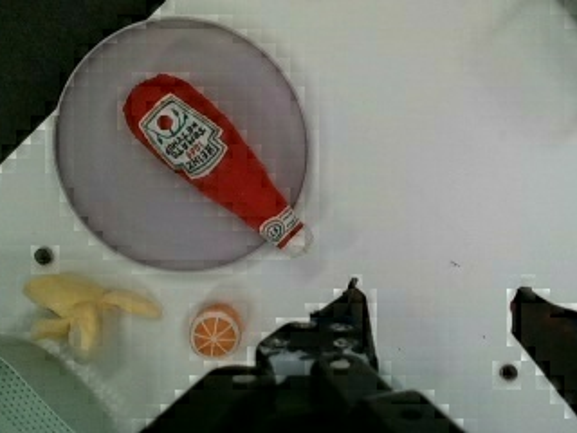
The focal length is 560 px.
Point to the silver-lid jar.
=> no silver-lid jar in this image
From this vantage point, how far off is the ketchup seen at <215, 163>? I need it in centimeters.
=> 50.0
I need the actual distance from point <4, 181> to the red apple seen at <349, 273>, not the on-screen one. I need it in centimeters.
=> can't see any red apple
